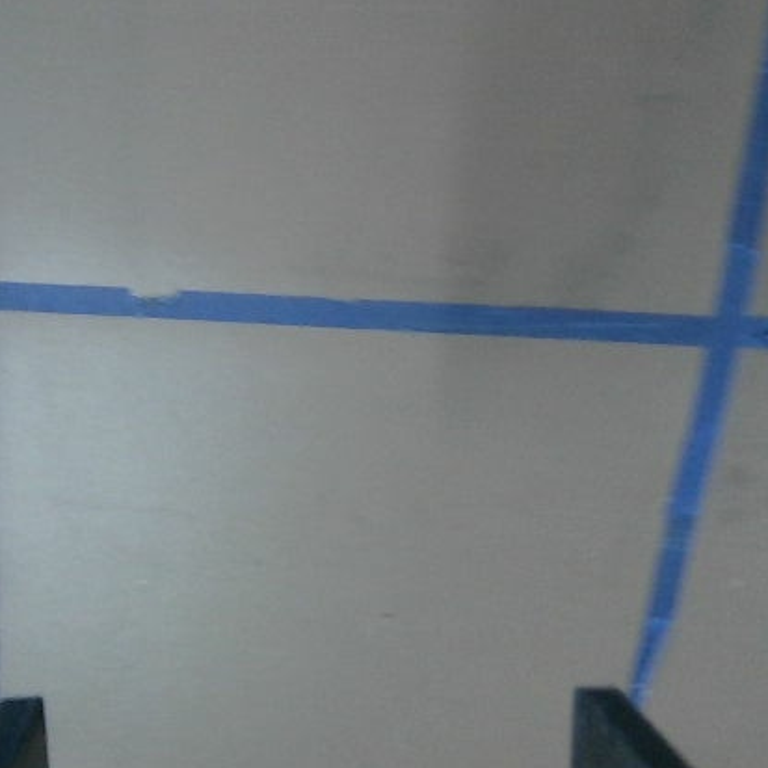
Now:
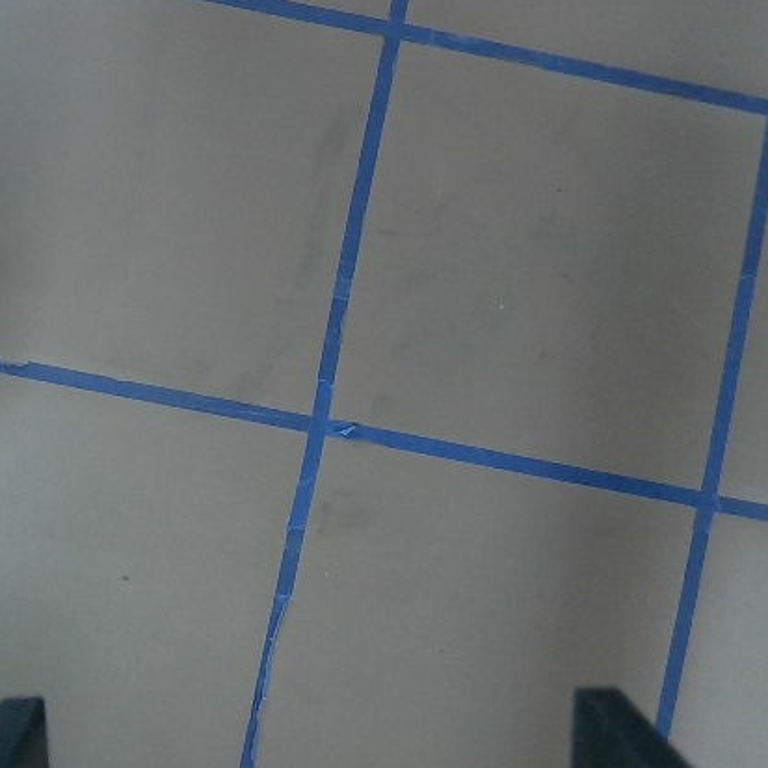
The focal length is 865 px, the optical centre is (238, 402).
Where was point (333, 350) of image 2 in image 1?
[754, 184]
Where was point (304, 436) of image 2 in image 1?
[698, 353]
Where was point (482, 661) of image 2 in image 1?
out of view
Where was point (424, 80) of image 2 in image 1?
out of view
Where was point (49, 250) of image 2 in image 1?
[179, 74]
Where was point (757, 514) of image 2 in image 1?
out of view
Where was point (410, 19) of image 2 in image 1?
out of view
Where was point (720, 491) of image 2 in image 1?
out of view
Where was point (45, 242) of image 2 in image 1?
[170, 60]
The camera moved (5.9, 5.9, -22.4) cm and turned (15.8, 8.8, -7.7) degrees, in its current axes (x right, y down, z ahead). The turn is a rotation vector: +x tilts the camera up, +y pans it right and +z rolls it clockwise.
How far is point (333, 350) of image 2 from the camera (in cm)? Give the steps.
Same point in image 1: (754, 184)
Lens distortion: small
Without the rotation = (754, 184) rotated by (-15.8, -8.8, 7.7) degrees = (586, 489)
Parallax in x = 586 − 333 = 253 px
Pixels from centre = 586 − 238 = 348 px
Depth = (focal length × move right − pixels from centre × move ahead) ÷ parallax = (865 × 5.9 − 348 × (-22.4)) ÷ 253 = (5103.5 − (-7795.2)) ÷ 253 = 12898.7 ÷ 253 = 51.0 cm
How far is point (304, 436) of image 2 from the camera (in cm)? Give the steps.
Same point in image 1: (698, 353)
Lens distortion: small
Without the rotation = (698, 353) rotated by (-15.8, -8.8, 7.7) degrees = (537, 642)
Parallax in x = 537 − 304 = 233 px
Pixels from centre = 537 − 238 = 299 px
Depth = (focal length × move right − pixels from centre × move ahead) ÷ parallax = (865 × 5.9 − 299 × (-22.4)) ÷ 233 = (5103.5 − (-6697.6)) ÷ 233 = 11801.1 ÷ 233 = 50.6 cm
